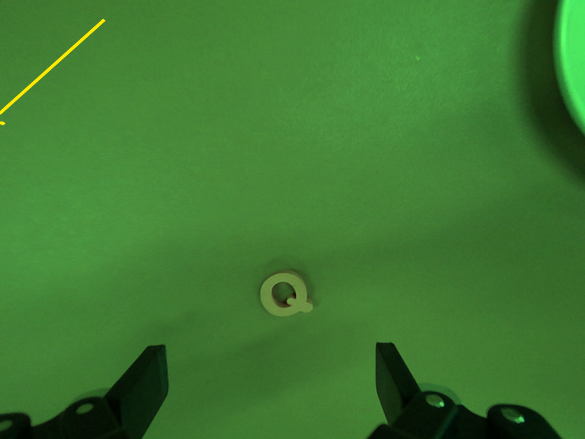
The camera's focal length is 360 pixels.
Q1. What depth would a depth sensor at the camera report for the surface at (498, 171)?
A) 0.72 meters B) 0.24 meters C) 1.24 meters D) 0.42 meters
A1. B

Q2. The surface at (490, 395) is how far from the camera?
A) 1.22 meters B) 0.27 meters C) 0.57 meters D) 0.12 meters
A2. B

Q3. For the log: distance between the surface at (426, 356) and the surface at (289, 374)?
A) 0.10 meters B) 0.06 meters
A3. A

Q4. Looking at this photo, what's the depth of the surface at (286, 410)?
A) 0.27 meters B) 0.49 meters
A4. A

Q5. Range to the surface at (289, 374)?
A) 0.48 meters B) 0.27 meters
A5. B

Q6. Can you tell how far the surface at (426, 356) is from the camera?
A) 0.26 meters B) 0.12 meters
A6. A

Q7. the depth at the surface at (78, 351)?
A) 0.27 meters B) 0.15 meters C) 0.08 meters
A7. A

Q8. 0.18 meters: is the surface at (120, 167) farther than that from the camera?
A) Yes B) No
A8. A

